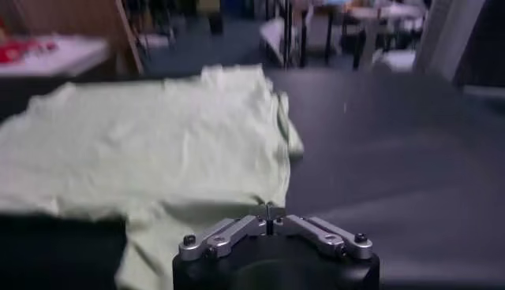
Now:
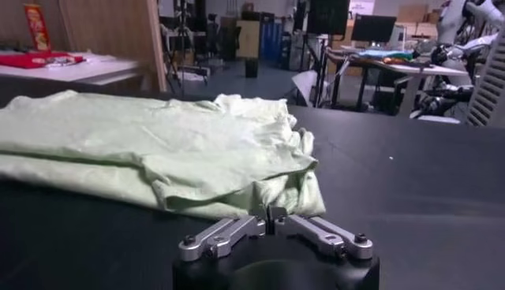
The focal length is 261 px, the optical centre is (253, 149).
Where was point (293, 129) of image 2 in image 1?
[271, 92]
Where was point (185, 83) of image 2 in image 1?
[151, 49]
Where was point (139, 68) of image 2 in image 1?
[111, 45]
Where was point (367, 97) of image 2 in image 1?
[334, 40]
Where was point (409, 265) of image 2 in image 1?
[351, 172]
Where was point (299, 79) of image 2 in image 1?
[267, 32]
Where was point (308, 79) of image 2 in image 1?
[276, 30]
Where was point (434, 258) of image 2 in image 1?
[366, 166]
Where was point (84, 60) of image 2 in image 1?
[56, 45]
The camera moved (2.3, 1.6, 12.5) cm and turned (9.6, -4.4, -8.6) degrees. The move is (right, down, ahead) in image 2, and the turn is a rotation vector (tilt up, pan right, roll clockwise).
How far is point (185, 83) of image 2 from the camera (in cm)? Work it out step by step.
In image 1: (151, 49)
Lens distortion: small
With the camera's turn undone = (151, 49) rotated by (-9.6, 4.4, 8.6) degrees = (190, 87)
Parallax in x = 190 - 185 = 5 px, too small to triangulate
Estimated depth ~ 442.7 cm
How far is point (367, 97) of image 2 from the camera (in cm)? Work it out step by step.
In image 1: (334, 40)
Lens distortion: small
With the camera's turn undone = (334, 40) rotated by (-9.6, 4.4, 8.6) degrees = (364, 100)
Parallax in x = 364 - 367 = -3 px, too small to triangulate
Estimated depth ~ 375.9 cm
